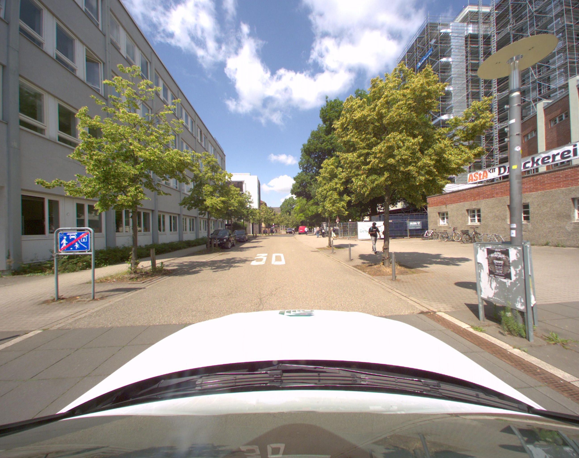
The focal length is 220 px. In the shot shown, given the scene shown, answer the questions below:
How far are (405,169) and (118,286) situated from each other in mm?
8425

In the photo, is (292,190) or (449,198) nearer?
(449,198)

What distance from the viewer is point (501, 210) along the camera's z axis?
14.2 m

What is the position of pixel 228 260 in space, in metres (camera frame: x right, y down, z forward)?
(-3.31, 1.63, 11.09)

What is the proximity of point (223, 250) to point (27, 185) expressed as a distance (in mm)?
9790

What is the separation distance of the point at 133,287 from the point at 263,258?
5.91 meters

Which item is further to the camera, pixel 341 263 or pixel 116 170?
pixel 341 263

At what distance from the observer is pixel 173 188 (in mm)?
20686

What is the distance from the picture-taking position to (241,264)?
940 centimetres

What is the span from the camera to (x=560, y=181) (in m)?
11.3

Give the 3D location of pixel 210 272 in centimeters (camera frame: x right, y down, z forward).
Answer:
(-291, 157, 765)

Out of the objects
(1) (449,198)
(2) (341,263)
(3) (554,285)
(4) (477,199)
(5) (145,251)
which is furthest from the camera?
(1) (449,198)

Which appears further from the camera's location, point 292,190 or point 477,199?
point 292,190

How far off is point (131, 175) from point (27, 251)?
6.61m

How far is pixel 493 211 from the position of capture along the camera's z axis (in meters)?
14.8

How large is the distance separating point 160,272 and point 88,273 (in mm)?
2757

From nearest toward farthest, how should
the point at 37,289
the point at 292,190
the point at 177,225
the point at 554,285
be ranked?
the point at 554,285, the point at 37,289, the point at 177,225, the point at 292,190

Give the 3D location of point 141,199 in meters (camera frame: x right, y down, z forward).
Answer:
(-4.28, -0.79, 6.12)

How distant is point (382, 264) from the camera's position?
7.95m

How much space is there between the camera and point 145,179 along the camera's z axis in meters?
7.68

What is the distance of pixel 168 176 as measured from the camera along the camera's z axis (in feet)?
27.7

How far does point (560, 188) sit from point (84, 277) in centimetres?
2143

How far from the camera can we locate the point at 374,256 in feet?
35.8
